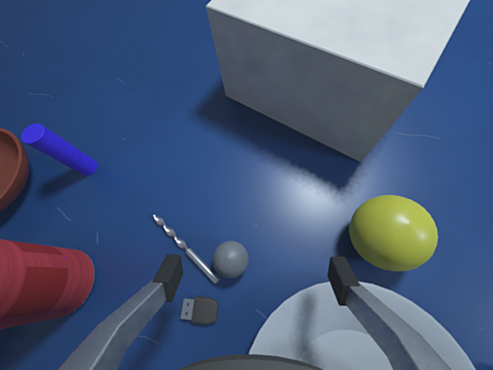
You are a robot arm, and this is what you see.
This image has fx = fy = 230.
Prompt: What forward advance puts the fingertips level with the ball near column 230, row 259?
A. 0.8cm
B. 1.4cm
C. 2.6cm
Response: C.

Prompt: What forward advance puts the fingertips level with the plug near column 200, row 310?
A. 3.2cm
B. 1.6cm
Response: B.

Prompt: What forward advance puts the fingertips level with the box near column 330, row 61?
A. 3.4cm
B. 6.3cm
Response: B.

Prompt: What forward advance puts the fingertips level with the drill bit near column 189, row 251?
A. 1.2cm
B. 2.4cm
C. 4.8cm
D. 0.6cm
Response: C.

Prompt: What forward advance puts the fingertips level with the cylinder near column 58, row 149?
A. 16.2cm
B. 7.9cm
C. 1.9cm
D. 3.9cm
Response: B.

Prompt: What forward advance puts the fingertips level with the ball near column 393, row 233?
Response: 1.6cm

